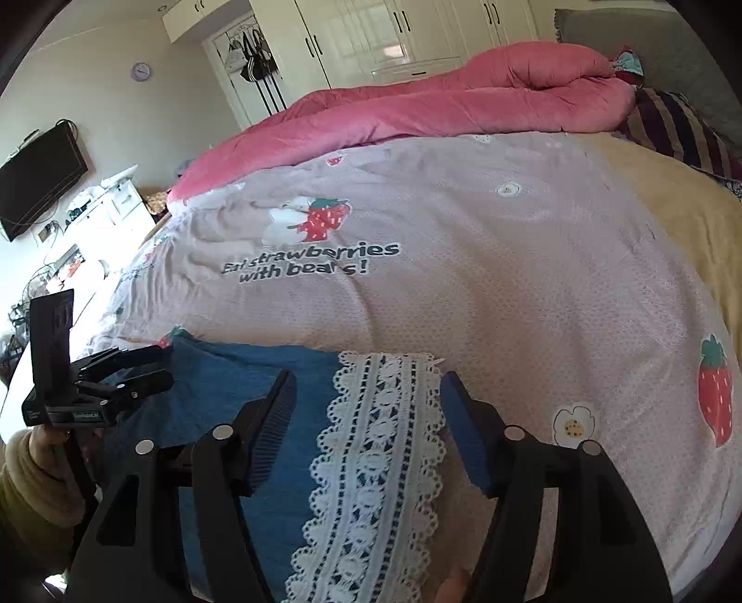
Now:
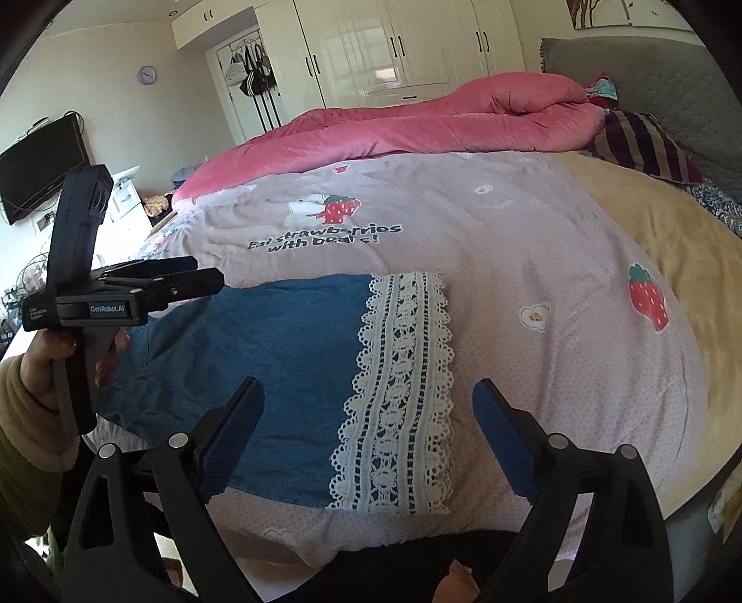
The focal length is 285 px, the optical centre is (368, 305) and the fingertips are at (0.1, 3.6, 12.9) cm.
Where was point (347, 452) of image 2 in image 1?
out of view
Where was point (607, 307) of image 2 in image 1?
[669, 408]
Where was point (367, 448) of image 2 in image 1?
out of view
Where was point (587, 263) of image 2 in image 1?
[649, 322]
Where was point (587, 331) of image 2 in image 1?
[638, 455]
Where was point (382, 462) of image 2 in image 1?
out of view
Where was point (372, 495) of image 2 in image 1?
out of view
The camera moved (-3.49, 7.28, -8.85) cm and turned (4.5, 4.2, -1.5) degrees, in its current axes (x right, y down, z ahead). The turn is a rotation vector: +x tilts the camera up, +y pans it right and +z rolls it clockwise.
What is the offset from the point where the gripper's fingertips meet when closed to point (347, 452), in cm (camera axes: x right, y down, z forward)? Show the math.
Same point in image 1: out of view, so can't triangulate
Depth ~ 15.3 cm
Right of the camera ~ -1.2 cm
Down from the camera ~ 8.8 cm
From the fingertips = (right, down, depth) - fingertips = (-1.2, 8.8, 15.3) - (0.1, 3.6, 12.9) = (-1.3, 5.2, 2.4) cm
If I closed now, would that point be between the fingertips? no
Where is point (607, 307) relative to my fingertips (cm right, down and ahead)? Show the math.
Same point in image 1: (669, 408)
Lens distortion: too large to triangulate
Depth ~ 18.3 cm
Right of the camera ~ 20.8 cm
Down from the camera ~ 0.2 cm
From the fingertips = (right, down, depth) - fingertips = (20.8, 0.2, 18.3) - (0.1, 3.6, 12.9) = (20.7, -3.4, 5.4) cm
If I closed now, would that point be between the fingertips? no
